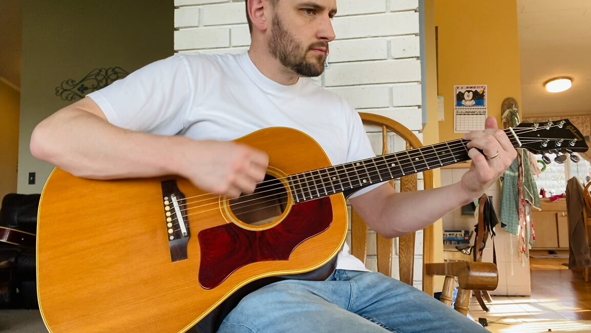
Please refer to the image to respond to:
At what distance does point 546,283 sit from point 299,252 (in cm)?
492

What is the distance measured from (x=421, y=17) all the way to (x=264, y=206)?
117 cm

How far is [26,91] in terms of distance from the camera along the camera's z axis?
4761 mm

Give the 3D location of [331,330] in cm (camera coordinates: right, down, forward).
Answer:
(6, 28, 75)

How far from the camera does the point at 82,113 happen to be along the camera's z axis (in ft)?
2.89

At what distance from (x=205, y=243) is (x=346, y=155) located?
0.57 m

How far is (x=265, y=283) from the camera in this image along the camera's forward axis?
2.97ft

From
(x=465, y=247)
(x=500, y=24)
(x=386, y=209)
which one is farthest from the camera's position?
(x=500, y=24)

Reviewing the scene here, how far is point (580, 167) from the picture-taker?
970 centimetres

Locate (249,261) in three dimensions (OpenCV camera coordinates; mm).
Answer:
(-95, 198, 896)

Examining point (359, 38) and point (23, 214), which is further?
point (23, 214)

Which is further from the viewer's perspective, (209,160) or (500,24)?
(500,24)

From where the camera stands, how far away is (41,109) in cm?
478

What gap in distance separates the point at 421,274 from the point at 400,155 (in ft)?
2.48

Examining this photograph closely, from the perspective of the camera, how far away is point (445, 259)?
10.7ft

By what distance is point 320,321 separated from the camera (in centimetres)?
77

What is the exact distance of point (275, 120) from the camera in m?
1.17

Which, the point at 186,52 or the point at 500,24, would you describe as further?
the point at 500,24

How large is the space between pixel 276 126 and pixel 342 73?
26.1 inches

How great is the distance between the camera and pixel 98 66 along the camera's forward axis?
474cm

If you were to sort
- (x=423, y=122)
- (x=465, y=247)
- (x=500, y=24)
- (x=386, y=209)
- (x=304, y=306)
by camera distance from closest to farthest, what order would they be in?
(x=304, y=306)
(x=386, y=209)
(x=423, y=122)
(x=465, y=247)
(x=500, y=24)

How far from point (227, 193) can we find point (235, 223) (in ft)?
0.33

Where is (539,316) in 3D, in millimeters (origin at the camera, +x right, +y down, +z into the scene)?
(1866, 1148, 3258)
